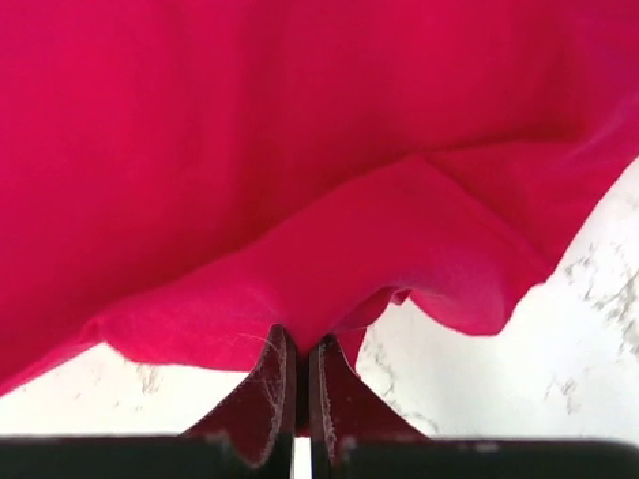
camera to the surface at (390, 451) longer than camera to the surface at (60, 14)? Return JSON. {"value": false}
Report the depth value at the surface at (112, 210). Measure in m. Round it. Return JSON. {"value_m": 0.28}
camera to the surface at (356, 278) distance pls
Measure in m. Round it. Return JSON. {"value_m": 0.17}
